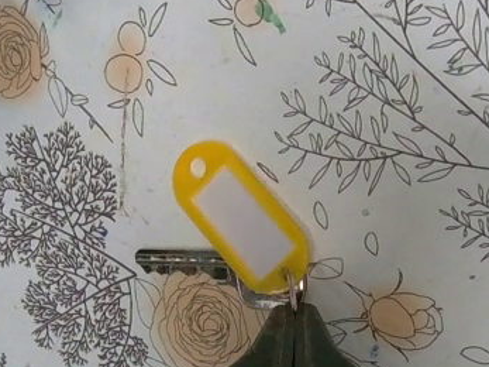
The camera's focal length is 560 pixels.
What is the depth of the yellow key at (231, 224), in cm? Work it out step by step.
Actual size ≈ 2.2 cm
Opposite edges: (211, 242), (269, 192)
Apparent size = √((269 − 211)² + (242 − 192)²) = 77 px
Distance = focal length × actual size ÷ apparent size = 560 × 2.2 ÷ 77 = 16.0 cm
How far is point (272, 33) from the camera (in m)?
0.14
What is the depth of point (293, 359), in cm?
10.4
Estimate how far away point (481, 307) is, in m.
0.14
